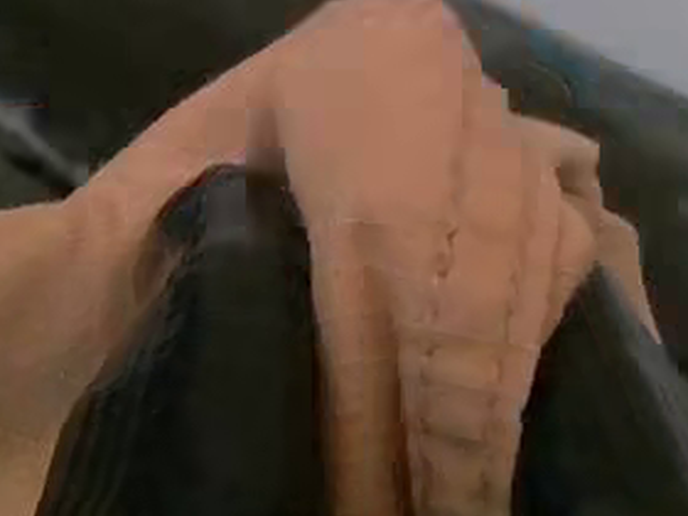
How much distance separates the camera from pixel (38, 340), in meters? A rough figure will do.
0.09
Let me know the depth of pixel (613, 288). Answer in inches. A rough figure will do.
3
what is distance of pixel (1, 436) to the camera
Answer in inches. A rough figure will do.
3
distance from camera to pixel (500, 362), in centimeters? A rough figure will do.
6
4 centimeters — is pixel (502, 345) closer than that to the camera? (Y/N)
N
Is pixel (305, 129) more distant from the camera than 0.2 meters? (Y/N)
N
